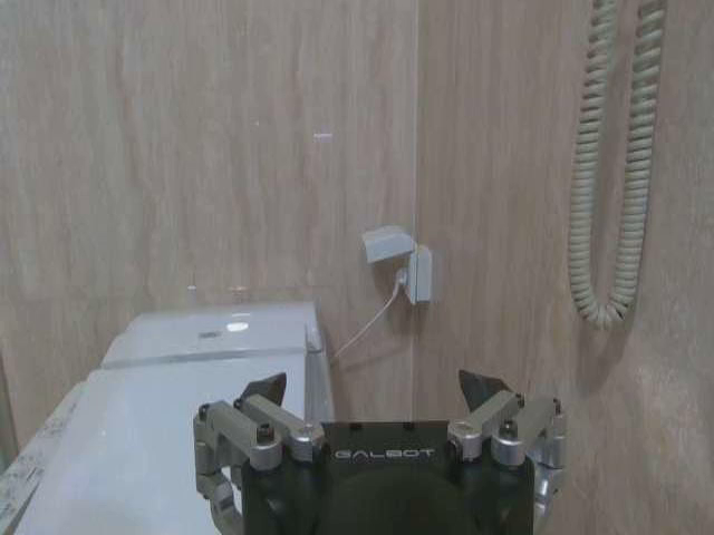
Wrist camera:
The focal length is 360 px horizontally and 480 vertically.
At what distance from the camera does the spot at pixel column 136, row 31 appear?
84 cm
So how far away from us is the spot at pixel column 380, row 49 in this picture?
91 cm
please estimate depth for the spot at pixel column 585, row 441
38 cm
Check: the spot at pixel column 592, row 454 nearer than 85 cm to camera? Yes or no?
yes
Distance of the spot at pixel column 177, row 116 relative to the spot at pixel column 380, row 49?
51 cm
